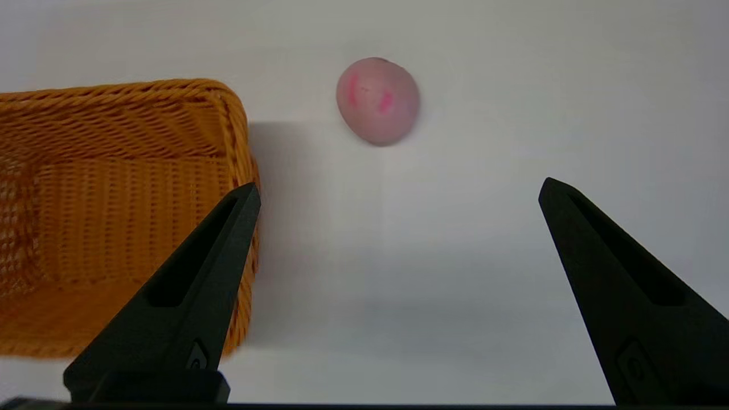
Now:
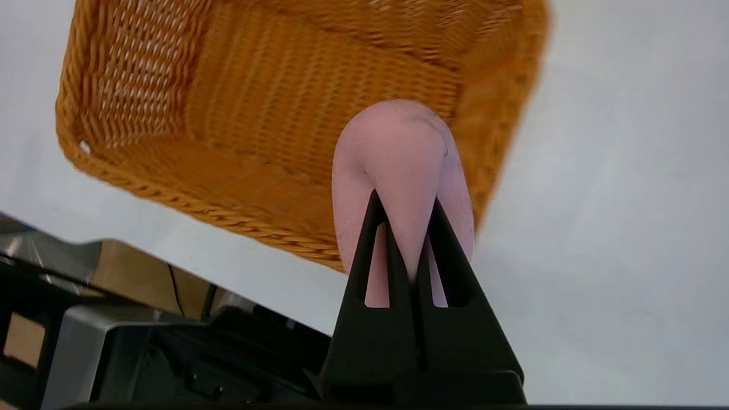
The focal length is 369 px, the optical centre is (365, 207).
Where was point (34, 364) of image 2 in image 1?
out of view
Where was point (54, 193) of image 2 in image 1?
out of view
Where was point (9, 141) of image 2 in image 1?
out of view
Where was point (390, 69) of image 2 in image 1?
[189, 170]
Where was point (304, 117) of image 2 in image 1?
[136, 233]
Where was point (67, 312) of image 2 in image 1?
out of view
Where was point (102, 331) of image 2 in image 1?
out of view
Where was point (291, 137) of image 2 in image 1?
[131, 254]
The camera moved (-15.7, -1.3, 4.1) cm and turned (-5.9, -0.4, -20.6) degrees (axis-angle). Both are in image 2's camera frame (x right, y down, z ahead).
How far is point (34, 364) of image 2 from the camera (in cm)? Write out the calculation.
Same point in image 1: out of view, so can't triangulate
Estimated depth ~ 37.3 cm
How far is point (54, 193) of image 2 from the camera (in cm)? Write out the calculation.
Same point in image 1: out of view, so can't triangulate
Estimated depth ~ 36.1 cm
